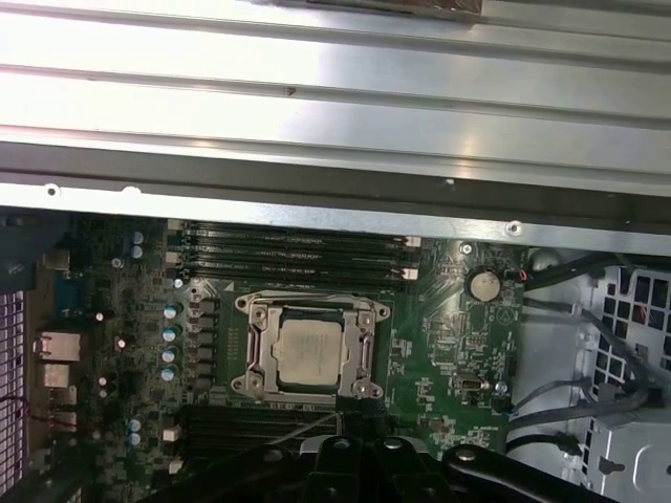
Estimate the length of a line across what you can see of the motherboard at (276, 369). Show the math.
Real size ≈ 28.6 cm
Opposite edges: (77, 356), (510, 386)
Size in the image = √((510 - 77)² + (386 - 356)²) = 434 px
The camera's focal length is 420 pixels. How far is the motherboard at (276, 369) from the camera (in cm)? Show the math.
Depth = focal length × real size / size in the image = 420 × 28.6 / 434 = 27.7 cm
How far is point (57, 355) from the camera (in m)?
0.246
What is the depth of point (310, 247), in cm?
27.6
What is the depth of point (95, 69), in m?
0.285
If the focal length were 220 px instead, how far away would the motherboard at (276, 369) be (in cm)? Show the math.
Depth = focal length × real size / size in the image = 220 × 28.6 / 434 = 14.5 cm
